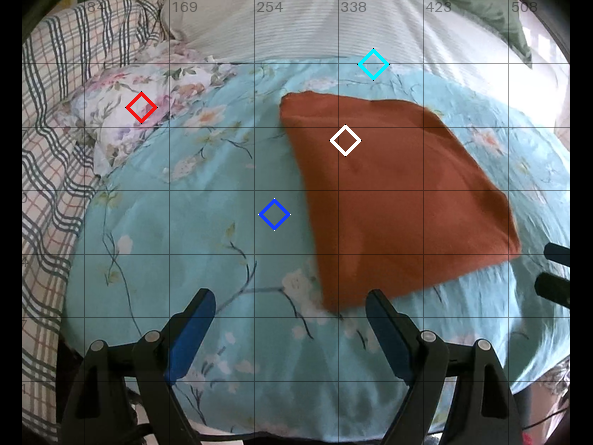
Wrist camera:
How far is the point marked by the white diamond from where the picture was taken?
Somewhere near 22.4 cm.

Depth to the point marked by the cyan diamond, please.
Looks like 42.1 cm.

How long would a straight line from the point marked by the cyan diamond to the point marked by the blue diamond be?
I'd say 49.4 cm.

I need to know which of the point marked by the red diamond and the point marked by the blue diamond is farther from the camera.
That's the point marked by the red diamond.

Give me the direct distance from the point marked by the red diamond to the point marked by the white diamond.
Roughly 41.5 cm in a straight line.

